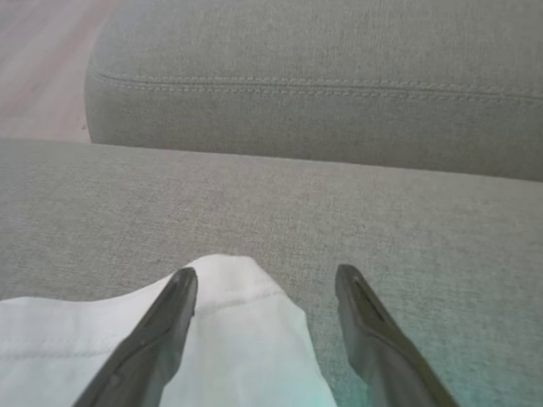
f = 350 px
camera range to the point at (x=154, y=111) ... 0.298 m
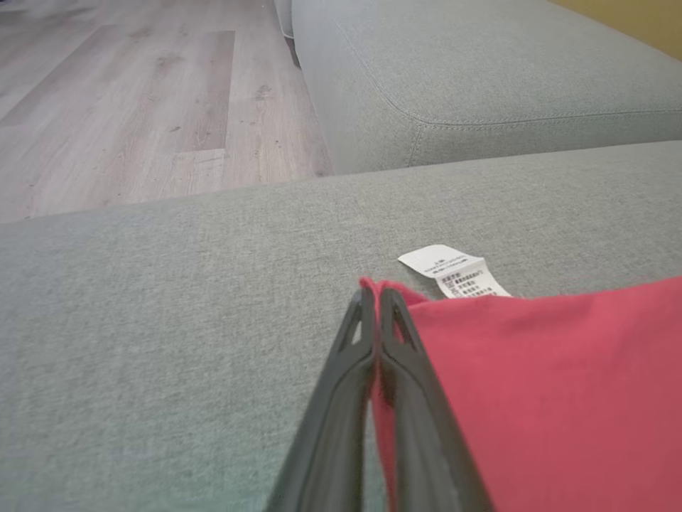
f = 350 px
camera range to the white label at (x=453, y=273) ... 0.149 m
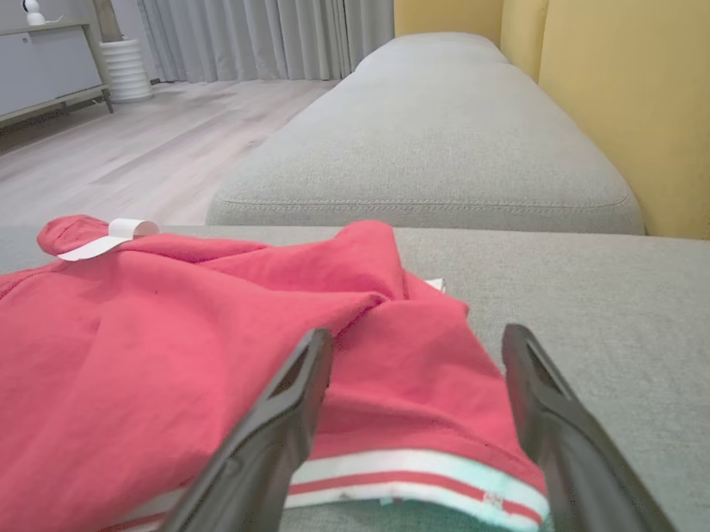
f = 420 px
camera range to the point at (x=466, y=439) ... 0.129 m
